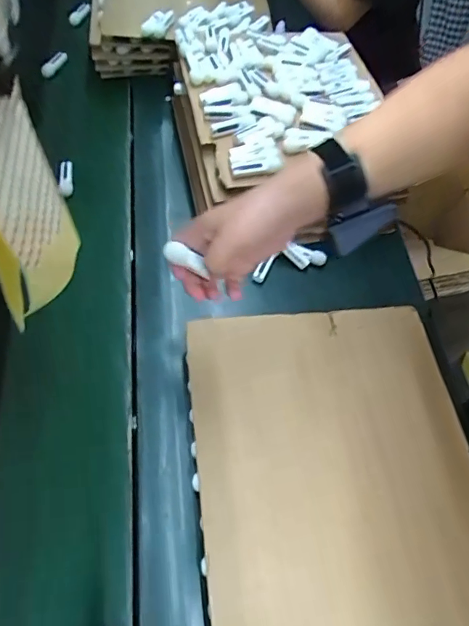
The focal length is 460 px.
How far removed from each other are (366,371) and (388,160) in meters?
0.252

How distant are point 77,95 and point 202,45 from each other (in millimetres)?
469

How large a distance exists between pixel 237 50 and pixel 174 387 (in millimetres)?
519

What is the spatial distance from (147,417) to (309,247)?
0.317 meters

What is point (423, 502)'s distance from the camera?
0.521 m

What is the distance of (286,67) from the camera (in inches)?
27.02

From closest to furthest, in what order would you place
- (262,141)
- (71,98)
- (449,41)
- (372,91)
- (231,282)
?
(231,282)
(262,141)
(372,91)
(71,98)
(449,41)

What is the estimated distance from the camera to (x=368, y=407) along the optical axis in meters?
0.543

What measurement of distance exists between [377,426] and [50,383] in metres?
0.393

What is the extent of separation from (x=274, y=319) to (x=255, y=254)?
0.508ft

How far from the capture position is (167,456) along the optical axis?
52.2 cm

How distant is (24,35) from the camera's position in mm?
814

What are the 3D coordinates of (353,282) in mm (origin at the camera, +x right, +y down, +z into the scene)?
(178, -45, 680)

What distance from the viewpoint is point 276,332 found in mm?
546

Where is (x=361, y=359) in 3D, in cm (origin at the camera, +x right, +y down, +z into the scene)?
(15.2, 5.5, 54.5)

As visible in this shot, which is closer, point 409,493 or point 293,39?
point 409,493

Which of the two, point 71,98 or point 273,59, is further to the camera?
point 71,98

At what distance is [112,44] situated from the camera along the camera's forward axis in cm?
77.0

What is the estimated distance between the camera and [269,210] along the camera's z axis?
0.384m

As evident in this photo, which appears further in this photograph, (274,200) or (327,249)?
(327,249)

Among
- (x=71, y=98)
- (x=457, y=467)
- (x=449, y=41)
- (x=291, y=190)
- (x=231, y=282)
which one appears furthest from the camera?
(x=449, y=41)

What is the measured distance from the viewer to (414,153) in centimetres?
39.6

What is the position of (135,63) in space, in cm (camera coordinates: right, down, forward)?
(-17.8, -44.7, 81.8)
